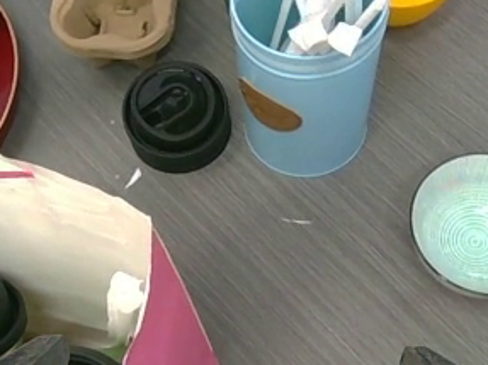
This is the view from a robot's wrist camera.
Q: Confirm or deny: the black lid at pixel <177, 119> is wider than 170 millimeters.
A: Nope
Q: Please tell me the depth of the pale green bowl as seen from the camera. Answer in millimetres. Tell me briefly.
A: Depth: 510 millimeters.
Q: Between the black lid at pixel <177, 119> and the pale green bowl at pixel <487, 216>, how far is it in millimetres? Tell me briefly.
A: Somewhere around 255 millimeters.
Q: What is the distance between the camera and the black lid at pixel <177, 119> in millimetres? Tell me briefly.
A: I'd say 540 millimeters.
